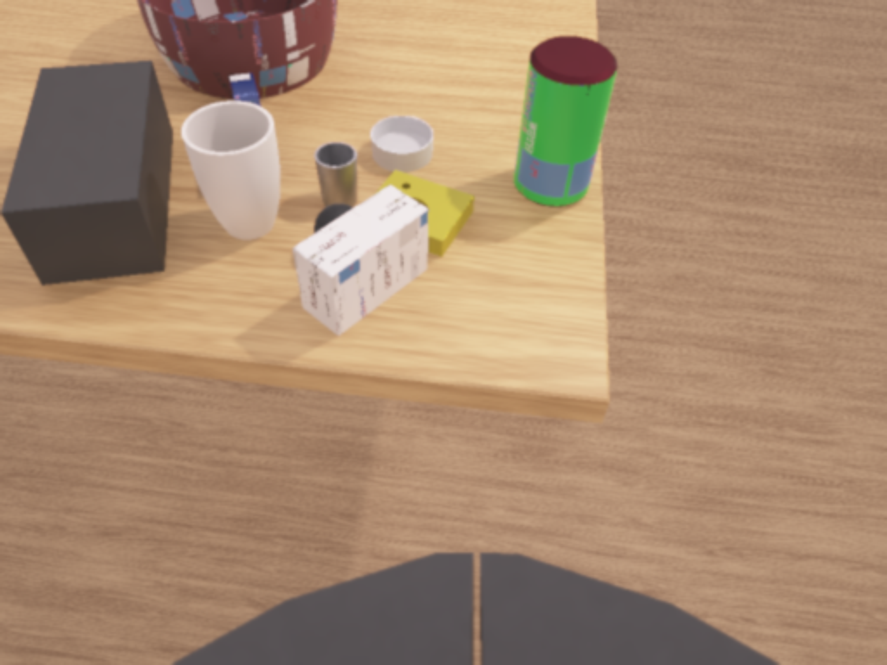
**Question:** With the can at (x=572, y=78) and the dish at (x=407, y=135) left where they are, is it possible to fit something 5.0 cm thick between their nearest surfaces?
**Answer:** yes

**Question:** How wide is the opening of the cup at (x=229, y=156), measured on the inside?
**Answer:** ~5.9 cm

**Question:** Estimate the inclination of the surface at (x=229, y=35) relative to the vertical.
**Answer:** ~2 deg

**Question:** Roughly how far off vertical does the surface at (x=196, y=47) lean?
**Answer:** ~4 deg

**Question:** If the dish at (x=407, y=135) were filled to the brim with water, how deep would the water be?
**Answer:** ~1.6 cm

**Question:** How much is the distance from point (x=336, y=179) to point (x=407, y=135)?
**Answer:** ~11.7 cm

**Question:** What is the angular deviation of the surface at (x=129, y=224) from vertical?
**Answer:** ~0 deg

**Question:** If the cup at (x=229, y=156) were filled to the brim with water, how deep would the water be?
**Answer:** ~8.9 cm

